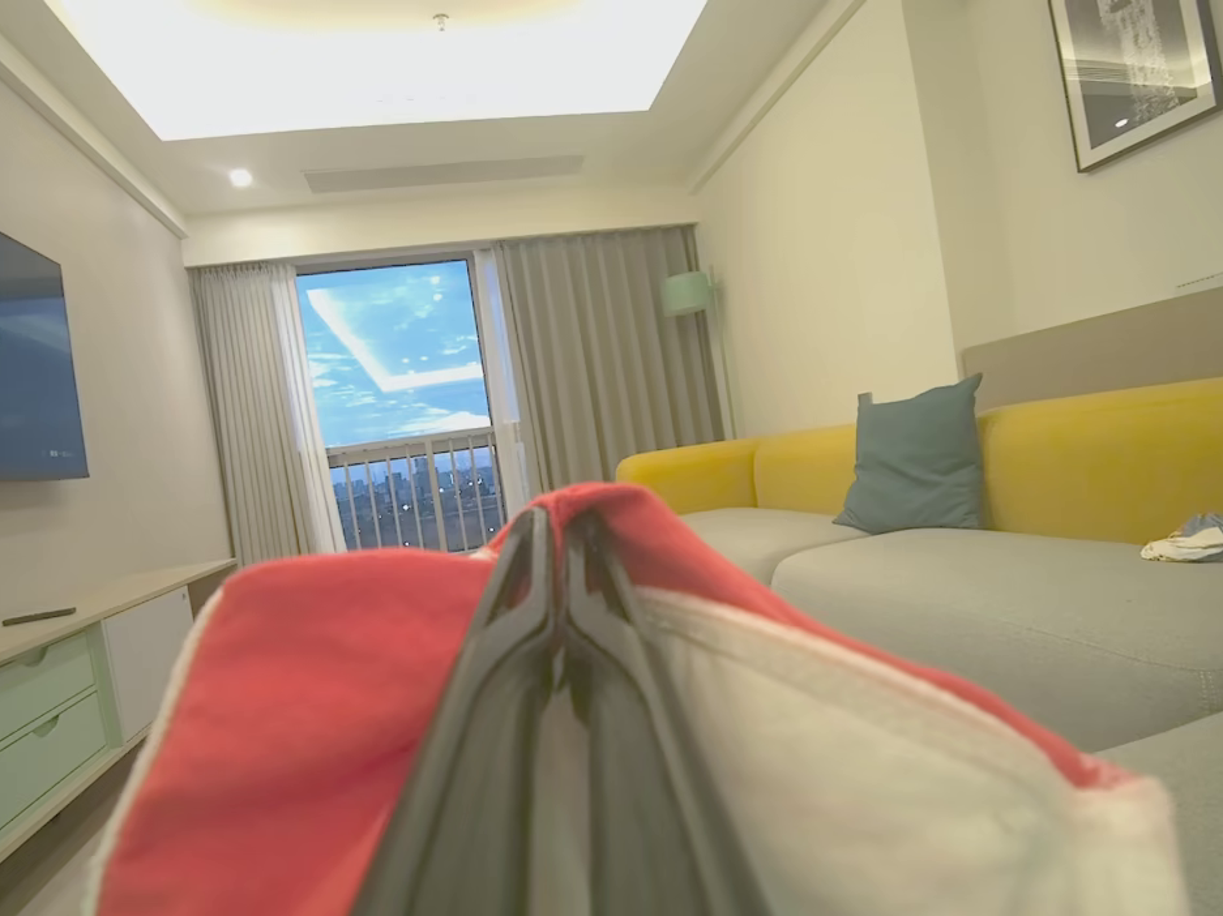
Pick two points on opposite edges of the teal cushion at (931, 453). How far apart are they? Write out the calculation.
Physical size ~ 35.3 cm
Edge pixels: (857, 455), (981, 453)
Size in pixels = sqrt((981 - 857)**2 + (455 - 453)**2) = 124 px
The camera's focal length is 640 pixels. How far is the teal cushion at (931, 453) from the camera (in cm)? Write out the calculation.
Depth = focal length * physical size / size in pixels = 640 * 35.3 / 124 = 182.2 cm
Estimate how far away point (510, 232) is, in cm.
371.9
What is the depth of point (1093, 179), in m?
1.867
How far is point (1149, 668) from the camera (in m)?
0.796
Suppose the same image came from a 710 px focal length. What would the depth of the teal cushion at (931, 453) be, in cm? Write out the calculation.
Depth = focal length * physical size / size in pixels = 710 * 35.3 / 124 = 202.1 cm
